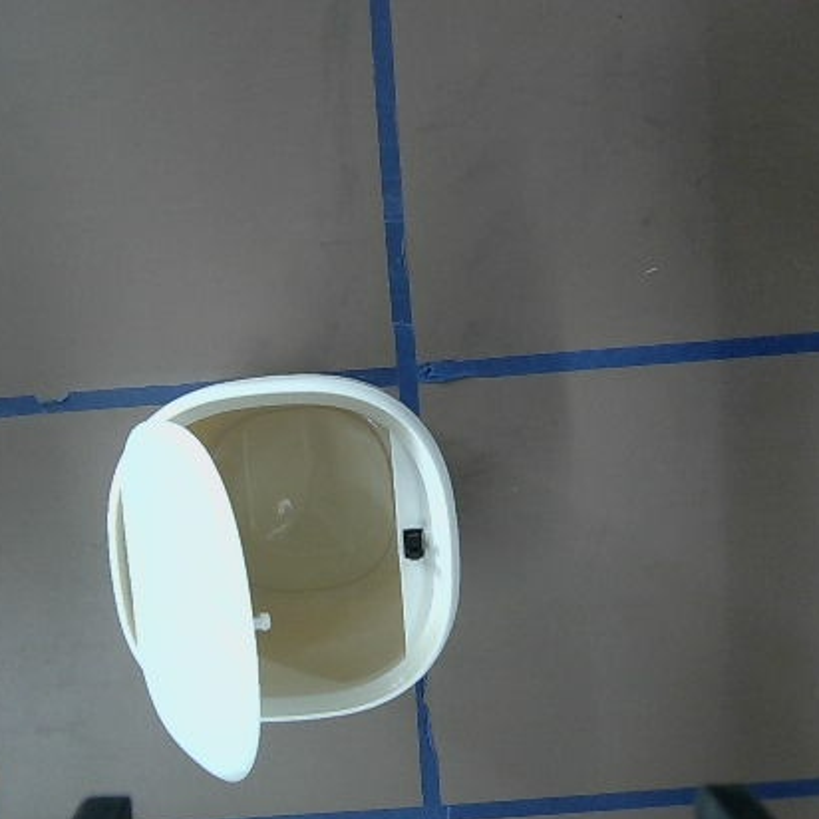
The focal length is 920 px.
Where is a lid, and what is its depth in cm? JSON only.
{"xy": [191, 601], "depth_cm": 32.7}
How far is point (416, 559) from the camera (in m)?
0.346
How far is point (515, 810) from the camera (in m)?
0.504
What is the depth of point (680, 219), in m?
0.459
